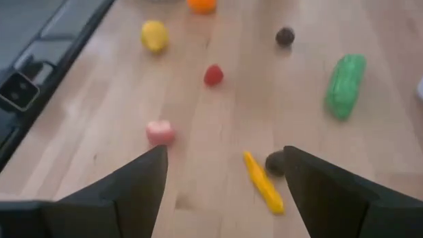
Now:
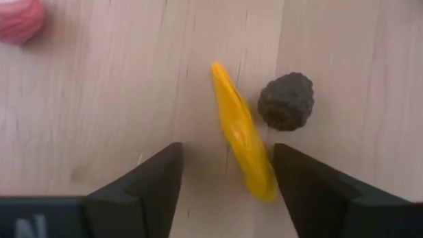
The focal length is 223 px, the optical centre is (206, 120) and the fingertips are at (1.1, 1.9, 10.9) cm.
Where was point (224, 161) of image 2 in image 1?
[253, 196]
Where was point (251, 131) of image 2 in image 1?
[265, 178]
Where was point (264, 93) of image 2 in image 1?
[268, 158]
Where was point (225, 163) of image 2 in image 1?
[253, 197]
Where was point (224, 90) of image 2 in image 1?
[250, 161]
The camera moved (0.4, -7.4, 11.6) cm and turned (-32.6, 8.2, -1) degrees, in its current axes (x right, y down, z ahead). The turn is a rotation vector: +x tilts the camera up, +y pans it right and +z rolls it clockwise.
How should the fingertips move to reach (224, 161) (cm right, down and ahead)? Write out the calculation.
Same point in image 1: (253, 196)
Lens distortion: small
Without the rotation = (253, 196) rotated by (32.6, -8.2, 1) degrees = (219, 65)
Parallax in y = 65 - 161 = -96 px
Pixels from centre = 65 - 120 = -55 px
Depth = (focal length · move down - pixels from centre · move ahead) / parallax = (223 · (-7.4) - (-55) · 11.6) / (-96) = (-1650.2 - (-638)) / (-96) = -1012.2 / (-96) = 10.5 cm
Right of the camera = (x - centre x) · depth / focal length = (224 - 206) · 10.5 / 223 = 0.8 cm
Down from the camera = (y - centre y) · depth / focal length = (161 - 120) · 10.5 / 223 = 1.9 cm
Offset = (right, down, depth) - fingertips = (0.8, 1.9, 10.5) - (1.1, 1.9, 10.9) = (-0.3, 0.0, -0.4) cm
If I closed now, would that point be between the fingertips? yes
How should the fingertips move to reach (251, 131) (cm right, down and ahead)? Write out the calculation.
Same point in image 1: (265, 178)
Lens distortion: small
Without the rotation = (265, 178) rotated by (32.6, -8.2, 1) degrees = (232, 48)
Parallax in y = 48 - 131 = -83 px
Pixels from centre = 48 - 120 = -72 px
Depth = (focal length · move down - pixels from centre · move ahead) / parallax = (223 · (-7.4) - (-72) · 11.6) / (-83) = (-1650.2 - (-835.2)) / (-83) = -815 / (-83) = 9.8 cm
Right of the camera = (x - centre x) · depth / focal length = (251 - 206) · 9.8 / 223 = 2.0 cm
Down from the camera = (y - centre y) · depth / focal length = (131 - 120) · 9.8 / 223 = 0.5 cm
Offset = (right, down, depth) - fingertips = (2.0, 0.5, 9.8) - (1.1, 1.9, 10.9) = (0.9, -1.4, -1.1) cm
If I closed now, would that point be between the fingertips? maybe
